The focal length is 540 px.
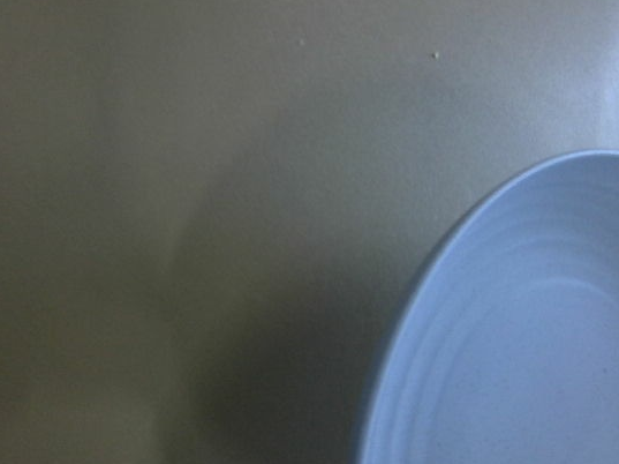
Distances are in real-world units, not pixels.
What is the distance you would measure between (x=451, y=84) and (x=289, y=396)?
150 millimetres

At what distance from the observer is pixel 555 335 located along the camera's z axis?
21.0 cm

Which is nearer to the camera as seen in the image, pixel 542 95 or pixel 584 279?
pixel 584 279

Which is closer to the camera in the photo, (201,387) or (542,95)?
(201,387)

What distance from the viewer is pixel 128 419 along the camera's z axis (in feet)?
0.581

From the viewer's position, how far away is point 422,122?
23.2 centimetres

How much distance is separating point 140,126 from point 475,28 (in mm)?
159

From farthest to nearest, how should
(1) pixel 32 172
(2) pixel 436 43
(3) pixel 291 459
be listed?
(2) pixel 436 43, (3) pixel 291 459, (1) pixel 32 172

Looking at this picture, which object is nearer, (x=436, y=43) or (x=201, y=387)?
(x=201, y=387)

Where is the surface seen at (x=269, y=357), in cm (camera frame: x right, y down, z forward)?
(-1.5, 4.7, 20.0)

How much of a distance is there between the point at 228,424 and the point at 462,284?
3.82 inches

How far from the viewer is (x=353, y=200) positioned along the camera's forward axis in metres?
0.216

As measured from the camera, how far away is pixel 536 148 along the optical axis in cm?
26.5

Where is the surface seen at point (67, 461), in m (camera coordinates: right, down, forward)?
(-0.076, 0.072, 0.169)

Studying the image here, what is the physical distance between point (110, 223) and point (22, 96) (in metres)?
0.046

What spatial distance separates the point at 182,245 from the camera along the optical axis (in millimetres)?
184

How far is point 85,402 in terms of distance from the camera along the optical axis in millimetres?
171

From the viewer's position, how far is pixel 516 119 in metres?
0.259

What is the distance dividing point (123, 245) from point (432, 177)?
132 millimetres

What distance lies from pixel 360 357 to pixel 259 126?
0.101 metres

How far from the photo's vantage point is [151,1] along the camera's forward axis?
17.9 cm

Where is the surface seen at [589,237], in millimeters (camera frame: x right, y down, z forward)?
(109, 2, 209)

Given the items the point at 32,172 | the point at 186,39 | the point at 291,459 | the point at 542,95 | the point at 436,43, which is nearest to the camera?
the point at 32,172
